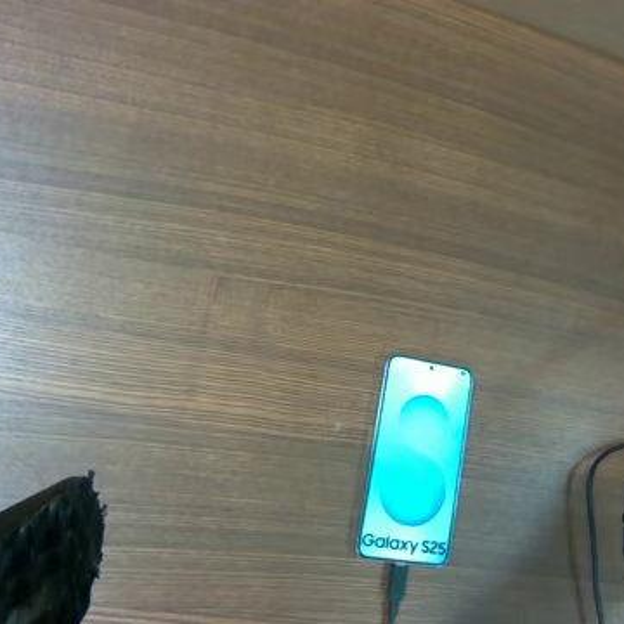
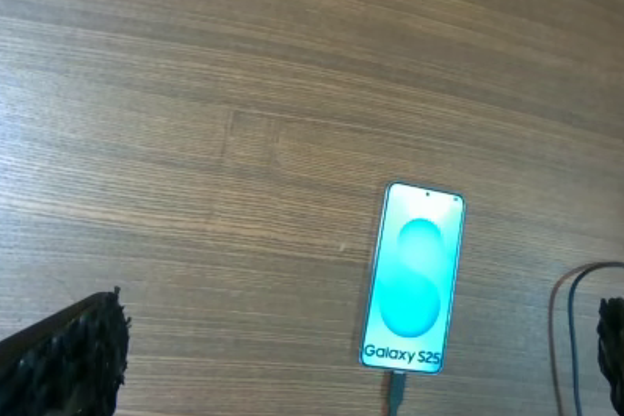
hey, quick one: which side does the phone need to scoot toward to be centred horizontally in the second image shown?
Left.
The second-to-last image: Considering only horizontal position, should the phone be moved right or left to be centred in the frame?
Left.
